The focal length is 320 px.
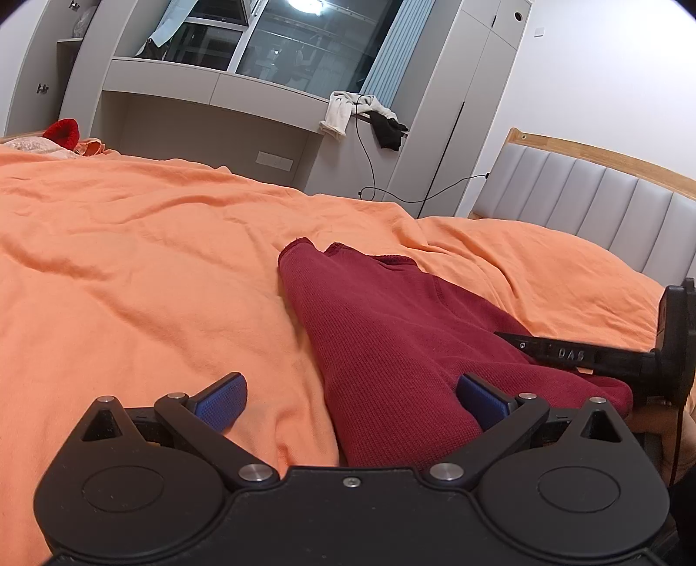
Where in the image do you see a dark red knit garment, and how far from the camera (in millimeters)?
(391, 331), 169 millimeters

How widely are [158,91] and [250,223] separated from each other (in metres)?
1.614

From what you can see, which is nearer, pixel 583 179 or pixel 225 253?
pixel 225 253

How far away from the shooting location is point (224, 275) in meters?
0.235

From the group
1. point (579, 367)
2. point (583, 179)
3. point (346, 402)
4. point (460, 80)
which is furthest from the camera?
point (460, 80)

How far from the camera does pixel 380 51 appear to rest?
5.907ft

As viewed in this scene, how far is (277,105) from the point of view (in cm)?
147.1

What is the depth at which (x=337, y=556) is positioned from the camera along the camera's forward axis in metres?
0.043

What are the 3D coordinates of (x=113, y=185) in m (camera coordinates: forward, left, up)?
(0.335, 0.336, 0.159)

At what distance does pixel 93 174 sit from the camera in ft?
1.091

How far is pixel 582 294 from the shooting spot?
1.606 ft

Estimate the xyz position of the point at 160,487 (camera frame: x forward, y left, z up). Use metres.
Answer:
(0.050, 0.041, -0.039)

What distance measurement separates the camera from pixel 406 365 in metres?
0.144

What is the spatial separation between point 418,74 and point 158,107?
1747 millimetres

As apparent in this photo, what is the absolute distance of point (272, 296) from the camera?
0.789 ft

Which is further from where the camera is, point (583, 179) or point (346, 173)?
point (346, 173)

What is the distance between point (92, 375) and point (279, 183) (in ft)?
7.401

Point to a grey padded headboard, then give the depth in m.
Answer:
(609, 209), 0.877 m

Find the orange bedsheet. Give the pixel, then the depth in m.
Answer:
[152,261], 0.213 m

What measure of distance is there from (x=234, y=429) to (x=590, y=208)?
1.308 metres
